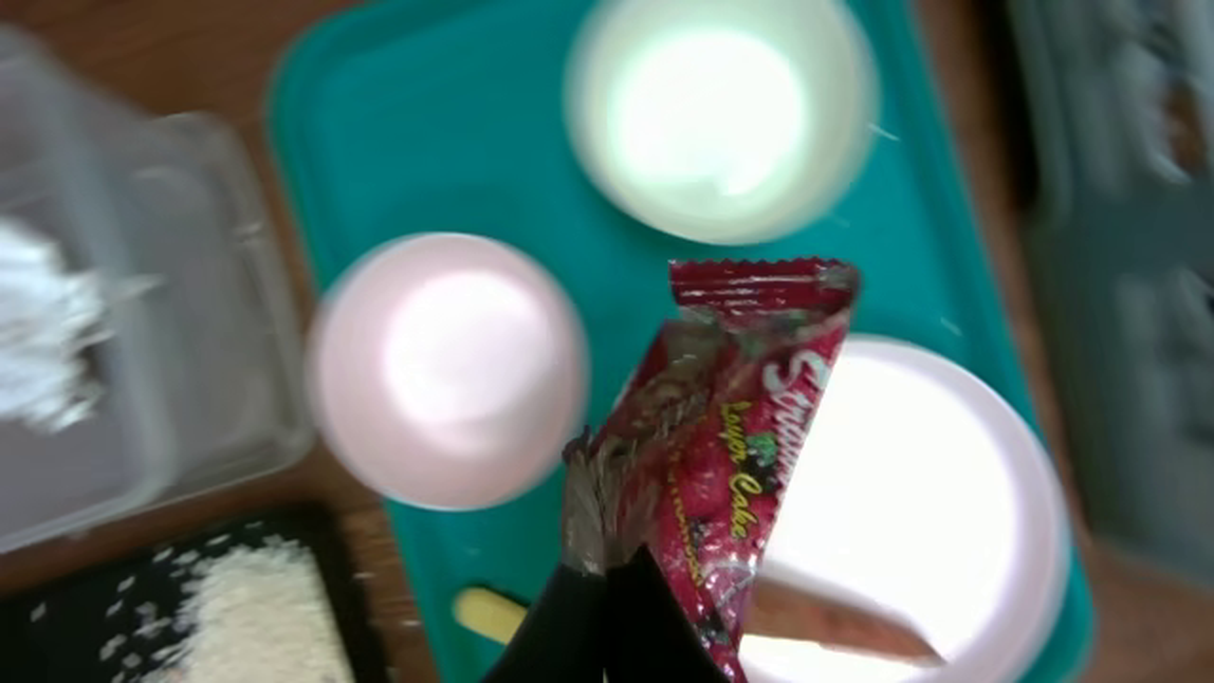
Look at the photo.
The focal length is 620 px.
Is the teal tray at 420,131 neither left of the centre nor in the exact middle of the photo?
No.

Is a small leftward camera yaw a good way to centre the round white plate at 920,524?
No.

